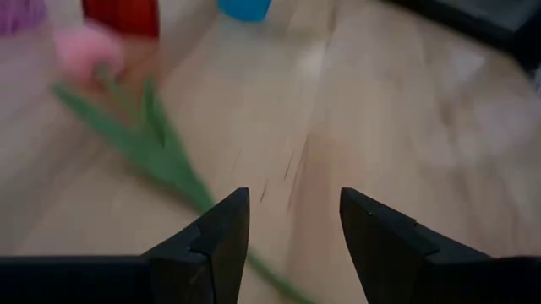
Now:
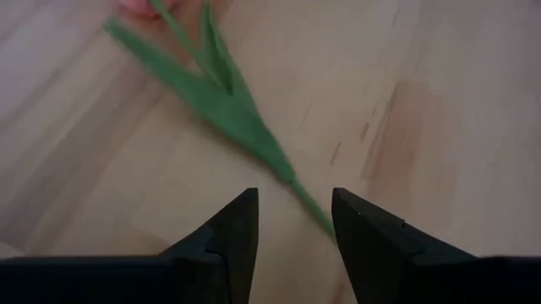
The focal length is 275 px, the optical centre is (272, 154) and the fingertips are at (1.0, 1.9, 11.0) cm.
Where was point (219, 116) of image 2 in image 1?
[157, 167]
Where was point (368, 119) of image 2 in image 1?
[288, 163]
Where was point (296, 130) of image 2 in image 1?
[225, 176]
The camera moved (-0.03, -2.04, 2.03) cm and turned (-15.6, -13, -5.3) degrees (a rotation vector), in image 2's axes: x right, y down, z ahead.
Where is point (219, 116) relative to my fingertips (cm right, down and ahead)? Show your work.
In image 1: (157, 167)
Lens distortion: small
Without the rotation = (157, 167) rotated by (15.6, 13, 5.3) degrees = (226, 85)
Disparity in y = 85 − 116 = -31 px
Pixels from centre = 85 − 154 = -69 px
Depth = (focal length × move down − pixels from centre × move ahead) / disparity = (275 × (-2.04) − (-69) × 2.03) / (-31) = (-561 − (-140.07)) / (-31) = -420.93 / (-31) = 13.6 cm
Right of the camera = (x − centre x) × depth / focal length = (219 − 272) × 13.6 / 275 = -2.6 cm
Down from the camera = (y − centre y) × depth / focal length = (116 − 154) × 13.6 / 275 = -1.9 cm
From the fingertips = (right, down, depth) − fingertips = (-2.6, -1.9, 13.6) − (1.0, 1.9, 11.0) = (-3.6, -3.8, 2.6) cm
Between the fingers? no
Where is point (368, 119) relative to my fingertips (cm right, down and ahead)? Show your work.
In image 1: (288, 163)
Lens distortion: small
Without the rotation = (288, 163) rotated by (15.6, 13, 5.3) degrees = (357, 90)
Disparity in y = 90 − 119 = -29 px
Pixels from centre = 90 − 154 = -64 px
Depth = (focal length × move down − pixels from centre × move ahead) / disparity = (275 × (-2.04) − (-64) × 2.03) / (-29) = (-561 − (-129.92)) / (-29) = -431.08 / (-29) = 14.9 cm
Right of the camera = (x − centre x) × depth / focal length = (368 − 272) × 14.9 / 275 = 5.2 cm
Down from the camera = (y − centre y) × depth / focal length = (119 − 154) × 14.9 / 275 = -1.9 cm
From the fingertips = (right, down, depth) − fingertips = (5.2, -1.9, 14.9) − (1.0, 1.9, 11.0) = (4.2, -3.8, 3.9) cm
Between the fingers? no
